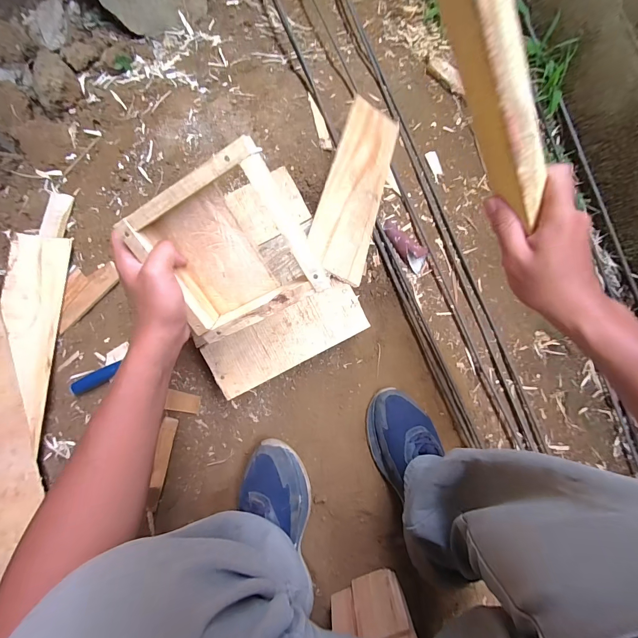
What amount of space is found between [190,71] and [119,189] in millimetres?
270

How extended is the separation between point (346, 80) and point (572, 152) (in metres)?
0.507

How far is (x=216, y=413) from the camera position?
56.9 centimetres

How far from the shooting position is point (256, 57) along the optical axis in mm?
680

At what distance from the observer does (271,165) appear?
565mm

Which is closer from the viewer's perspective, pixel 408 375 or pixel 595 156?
pixel 408 375

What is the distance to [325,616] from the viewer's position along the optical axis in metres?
0.511

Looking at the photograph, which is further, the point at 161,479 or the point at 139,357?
the point at 161,479

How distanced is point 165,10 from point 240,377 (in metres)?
0.750

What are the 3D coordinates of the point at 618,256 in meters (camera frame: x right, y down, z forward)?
(0.606, -0.127, 0.662)

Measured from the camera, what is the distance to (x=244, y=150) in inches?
10.83

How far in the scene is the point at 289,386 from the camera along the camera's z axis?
0.550 metres

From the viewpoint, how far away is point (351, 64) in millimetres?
715

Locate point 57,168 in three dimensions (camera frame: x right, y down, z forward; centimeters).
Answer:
(-49.6, -28.6, 62.2)

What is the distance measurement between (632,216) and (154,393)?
86.2 centimetres

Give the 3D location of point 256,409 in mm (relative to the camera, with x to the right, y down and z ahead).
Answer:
(-107, 155, 561)

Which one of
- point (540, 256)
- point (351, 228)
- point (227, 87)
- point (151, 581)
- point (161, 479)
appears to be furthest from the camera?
point (227, 87)

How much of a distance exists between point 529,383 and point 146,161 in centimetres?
83.0

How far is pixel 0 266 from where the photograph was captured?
624 mm

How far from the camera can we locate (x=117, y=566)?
0.164m

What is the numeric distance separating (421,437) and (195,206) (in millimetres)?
452

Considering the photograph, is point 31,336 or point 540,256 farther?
point 31,336

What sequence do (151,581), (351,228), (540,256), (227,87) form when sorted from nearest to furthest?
(151,581), (540,256), (351,228), (227,87)
